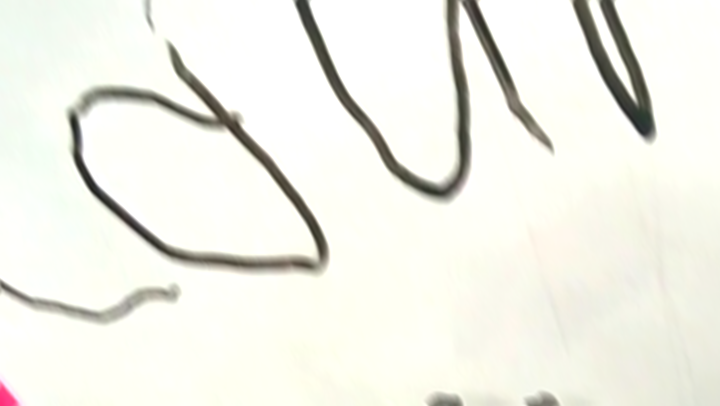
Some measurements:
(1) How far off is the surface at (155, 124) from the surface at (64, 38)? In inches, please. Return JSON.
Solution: {"value_in": 0.7}
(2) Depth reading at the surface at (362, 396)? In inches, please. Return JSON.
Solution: {"value_in": 6.4}
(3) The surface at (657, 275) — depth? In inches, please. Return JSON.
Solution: {"value_in": 5.5}
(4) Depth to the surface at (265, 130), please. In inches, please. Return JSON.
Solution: {"value_in": 5.7}
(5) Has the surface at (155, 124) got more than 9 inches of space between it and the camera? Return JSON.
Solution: {"value": false}
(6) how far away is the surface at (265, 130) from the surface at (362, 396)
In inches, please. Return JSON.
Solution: {"value_in": 2.1}
